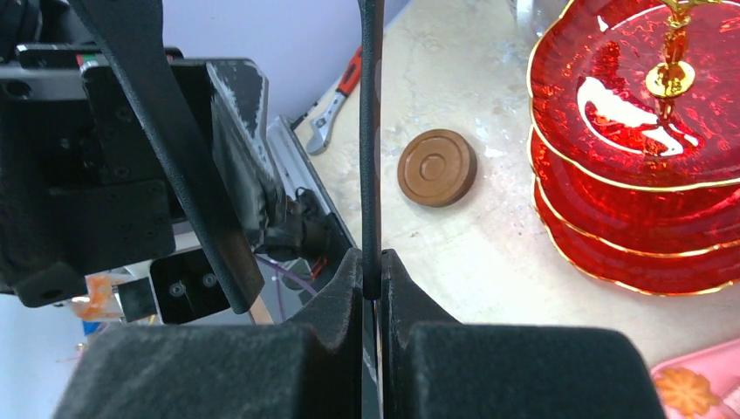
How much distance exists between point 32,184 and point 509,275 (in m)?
0.45

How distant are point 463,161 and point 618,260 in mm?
213

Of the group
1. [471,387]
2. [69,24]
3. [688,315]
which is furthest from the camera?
[688,315]

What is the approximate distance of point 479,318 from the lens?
48.1 centimetres

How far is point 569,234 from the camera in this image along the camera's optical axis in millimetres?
414

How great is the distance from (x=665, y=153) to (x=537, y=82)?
0.09m

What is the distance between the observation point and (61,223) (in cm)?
15.3

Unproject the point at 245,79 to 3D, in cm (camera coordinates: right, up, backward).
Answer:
(-5.1, 5.2, -14.6)

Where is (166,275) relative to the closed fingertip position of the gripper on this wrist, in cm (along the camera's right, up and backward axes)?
(-11.9, -1.9, -6.6)

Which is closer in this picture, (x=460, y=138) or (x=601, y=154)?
(x=601, y=154)

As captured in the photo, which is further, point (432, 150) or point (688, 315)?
point (432, 150)

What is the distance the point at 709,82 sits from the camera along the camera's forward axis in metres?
0.21

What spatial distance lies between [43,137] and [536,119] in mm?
258

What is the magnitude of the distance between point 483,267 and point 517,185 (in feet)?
0.38

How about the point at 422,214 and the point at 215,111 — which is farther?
the point at 422,214

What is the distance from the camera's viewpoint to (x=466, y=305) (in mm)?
494

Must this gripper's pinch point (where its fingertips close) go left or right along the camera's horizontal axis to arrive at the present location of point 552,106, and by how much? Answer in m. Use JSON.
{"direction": "right", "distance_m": 0.118}

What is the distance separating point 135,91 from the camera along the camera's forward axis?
0.12 meters

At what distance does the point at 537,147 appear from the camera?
34.7cm

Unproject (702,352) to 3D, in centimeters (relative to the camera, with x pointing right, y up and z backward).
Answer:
(30.7, -12.9, -35.4)

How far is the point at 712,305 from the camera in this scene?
0.36 m

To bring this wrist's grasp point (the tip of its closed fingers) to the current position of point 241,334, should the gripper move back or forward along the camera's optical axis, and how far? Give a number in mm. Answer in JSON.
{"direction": "back", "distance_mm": 116}

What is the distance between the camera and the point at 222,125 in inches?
5.57

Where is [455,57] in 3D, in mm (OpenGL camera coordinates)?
(121, 245, -584)

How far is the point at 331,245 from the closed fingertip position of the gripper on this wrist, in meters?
0.48

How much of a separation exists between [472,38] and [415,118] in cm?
14.5

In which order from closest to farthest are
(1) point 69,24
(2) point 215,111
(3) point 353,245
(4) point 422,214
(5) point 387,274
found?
(5) point 387,274
(2) point 215,111
(1) point 69,24
(4) point 422,214
(3) point 353,245
